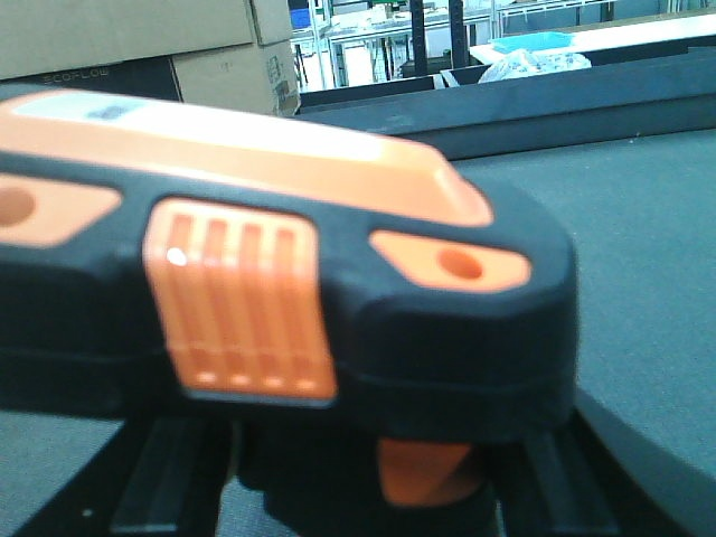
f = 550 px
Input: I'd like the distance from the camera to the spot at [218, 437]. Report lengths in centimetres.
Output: 9.0
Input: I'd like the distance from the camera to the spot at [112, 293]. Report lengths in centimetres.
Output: 6.0
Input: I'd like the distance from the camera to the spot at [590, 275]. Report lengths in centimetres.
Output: 38.8
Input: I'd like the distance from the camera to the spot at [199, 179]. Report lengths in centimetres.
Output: 6.9
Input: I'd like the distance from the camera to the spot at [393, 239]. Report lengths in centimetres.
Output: 6.8
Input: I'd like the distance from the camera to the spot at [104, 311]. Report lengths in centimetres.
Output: 6.1
